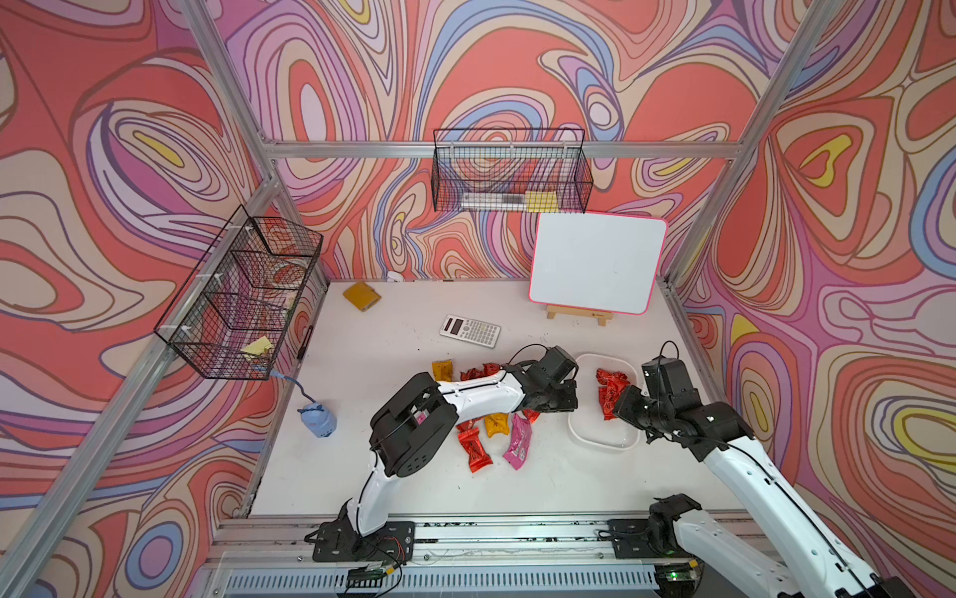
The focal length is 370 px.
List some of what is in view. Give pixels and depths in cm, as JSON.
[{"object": "wooden easel stand", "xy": [603, 318], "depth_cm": 106.8}, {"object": "yellow sponge pad", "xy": [360, 294], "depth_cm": 118.1}, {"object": "blue cloth pouch", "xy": [322, 423], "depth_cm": 85.7}, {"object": "pink framed whiteboard", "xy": [602, 261], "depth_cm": 104.2}, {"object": "yellow sticky note", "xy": [262, 345], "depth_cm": 72.9}, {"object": "white calculator", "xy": [464, 330], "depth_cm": 108.2}]
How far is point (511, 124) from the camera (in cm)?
89.3
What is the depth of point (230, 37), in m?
0.744
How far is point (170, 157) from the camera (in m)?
0.658
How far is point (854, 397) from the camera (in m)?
0.653
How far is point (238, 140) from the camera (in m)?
0.841
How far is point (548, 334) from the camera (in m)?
1.092
